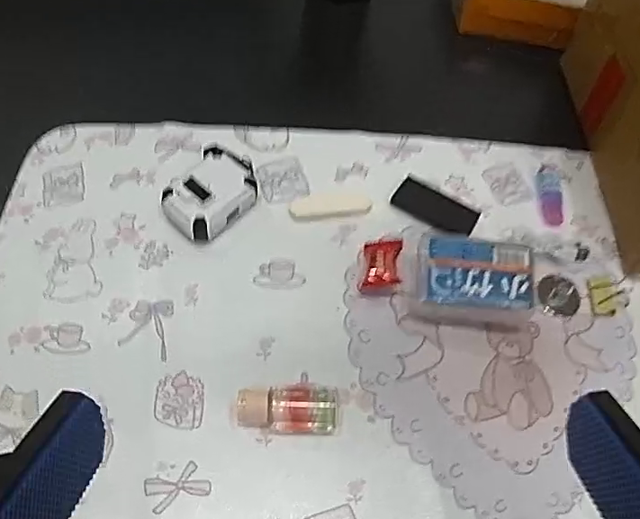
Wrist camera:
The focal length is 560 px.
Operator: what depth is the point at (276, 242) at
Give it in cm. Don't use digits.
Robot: Forty centimetres
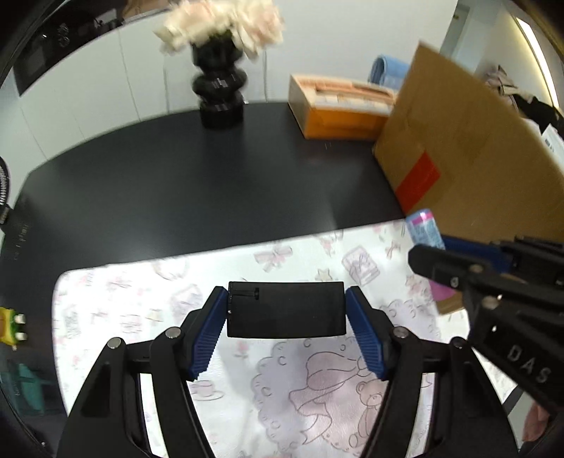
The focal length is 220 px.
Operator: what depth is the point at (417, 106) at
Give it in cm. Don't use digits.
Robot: Twenty-one centimetres
